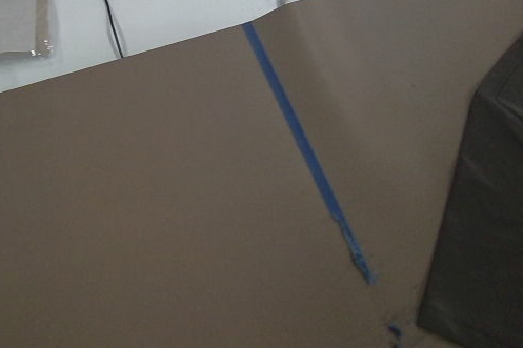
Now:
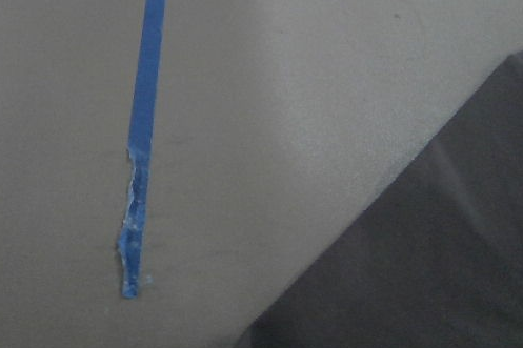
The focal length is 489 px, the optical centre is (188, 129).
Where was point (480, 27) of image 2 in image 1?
[455, 79]
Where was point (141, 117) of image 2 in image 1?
[326, 194]
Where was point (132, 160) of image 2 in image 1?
[336, 219]
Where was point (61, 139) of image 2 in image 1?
[296, 221]
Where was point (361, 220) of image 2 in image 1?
[446, 208]
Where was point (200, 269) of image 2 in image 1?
[394, 259]
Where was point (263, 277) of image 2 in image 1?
[420, 251]
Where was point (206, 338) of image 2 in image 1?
[412, 286]
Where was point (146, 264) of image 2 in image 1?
[371, 266]
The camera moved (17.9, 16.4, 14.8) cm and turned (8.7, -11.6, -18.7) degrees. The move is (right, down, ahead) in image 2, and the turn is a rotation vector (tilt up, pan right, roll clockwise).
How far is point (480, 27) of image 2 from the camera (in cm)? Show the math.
In image 1: (455, 79)
Lens distortion: small
Corrected for the turn = (455, 79) rotated by (-8.7, 11.6, 18.7) degrees = (593, 271)
Shift in y = 271 - 27 = 244 px
Pixels from centre = 271 - 129 = 142 px
Depth = (focal length · move down - pixels from centre · move ahead) / shift = (489 · 16.4 - 142 · 14.8) / 244 = (8019.6 - 2101.6) / 244 = 5918 / 244 = 24.3 cm
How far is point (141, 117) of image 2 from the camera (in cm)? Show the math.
In image 1: (326, 194)
Lens distortion: small
Corrected for the turn = (326, 194) rotated by (-8.7, 11.6, 18.7) degrees = (402, 343)
Shift in x = 402 - 141 = 261 px
Pixels from centre = 402 - 188 = 214 px
Depth = (focal length · move right - pixels from centre · move ahead) / shift = (489 · 17.9 - 214 · 14.8) / 261 = (8753.1 - 3167.2) / 261 = 5585.9 / 261 = 21.4 cm
